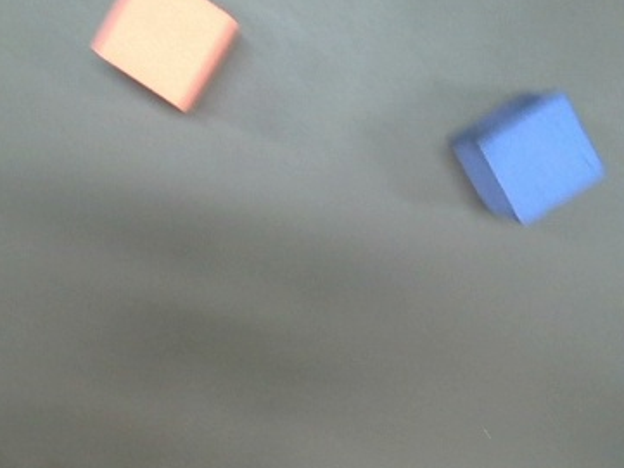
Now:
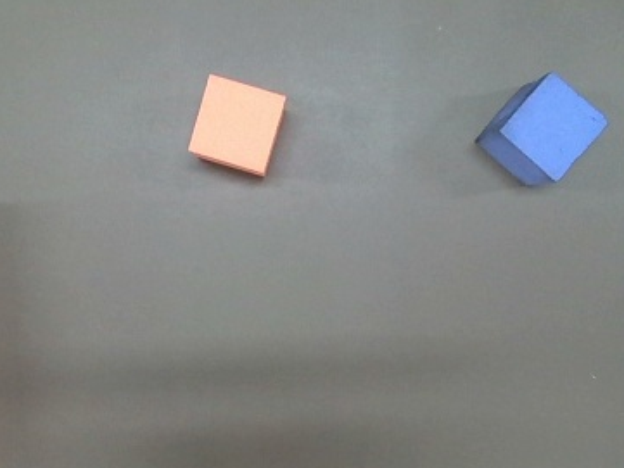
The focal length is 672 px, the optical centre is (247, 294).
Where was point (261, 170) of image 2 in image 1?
[178, 101]
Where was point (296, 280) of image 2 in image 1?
[193, 241]
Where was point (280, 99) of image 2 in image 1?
[225, 19]
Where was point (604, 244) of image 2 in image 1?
[547, 299]
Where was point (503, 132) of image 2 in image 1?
[485, 149]
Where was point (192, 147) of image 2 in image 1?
[97, 47]
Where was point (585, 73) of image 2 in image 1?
[597, 100]
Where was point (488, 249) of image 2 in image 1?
[421, 269]
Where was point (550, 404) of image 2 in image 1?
[431, 451]
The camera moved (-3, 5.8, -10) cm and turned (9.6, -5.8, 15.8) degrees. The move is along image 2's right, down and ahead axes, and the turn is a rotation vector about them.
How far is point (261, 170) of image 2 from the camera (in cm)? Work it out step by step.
Same point in image 1: (178, 101)
Lens distortion: small
Corrected for the turn = (178, 101) rotated by (-9.6, 5.8, -15.8) degrees = (214, 234)
Parallax in y = 234 - 170 = 64 px
Pixels from centre = 234 - 294 = -60 px
Depth = (focal length · move down - pixels from centre · move ahead) / parallax = (672 · 5.8 - (-60) · (-10)) / 64 = (3897.6 - 600) / 64 = 3297.6 / 64 = 51.5 cm
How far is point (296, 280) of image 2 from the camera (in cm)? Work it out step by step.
Same point in image 1: (193, 241)
Lens distortion: small
Corrected for the turn = (193, 241) rotated by (-9.6, 5.8, -15.8) degrees = (264, 360)
Parallax in y = 360 - 280 = 80 px
Pixels from centre = 360 - 294 = 66 px
Depth = (focal length · move down - pixels from centre · move ahead) / parallax = (672 · 5.8 - 66 · (-10)) / 80 = (3897.6 - (-660)) / 80 = 4557.6 / 80 = 57.0 cm
